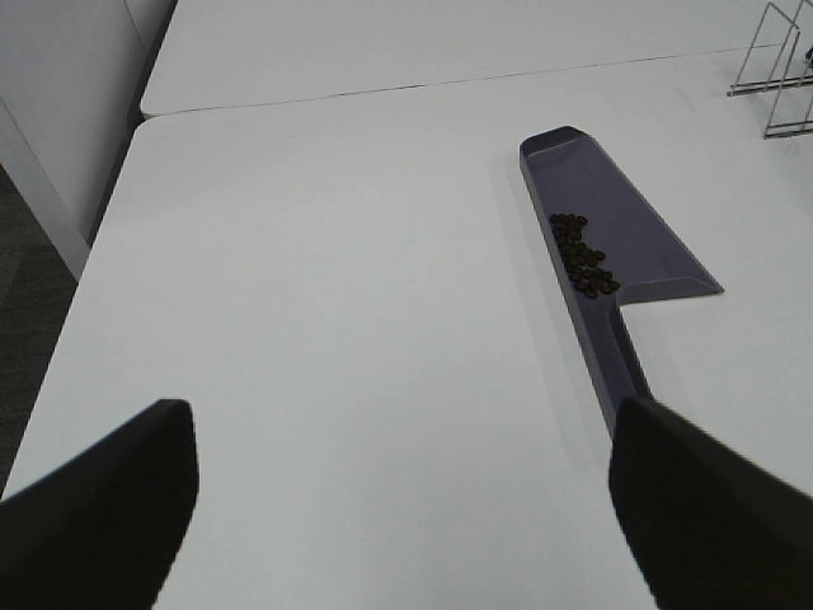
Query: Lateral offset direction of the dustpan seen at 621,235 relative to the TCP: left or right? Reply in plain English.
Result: Relative to the gripper, the dustpan seen at 621,235 is on the right.
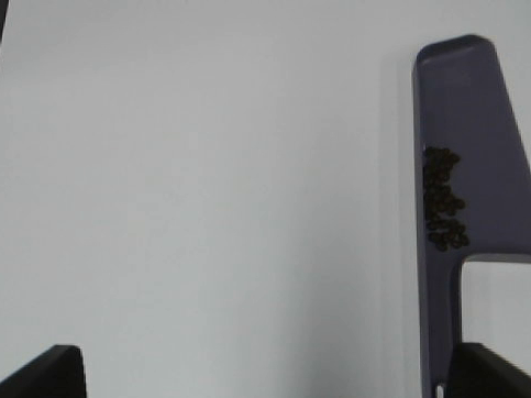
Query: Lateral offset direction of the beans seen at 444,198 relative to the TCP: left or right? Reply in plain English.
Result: Relative to the gripper, the beans seen at 444,198 is on the right.
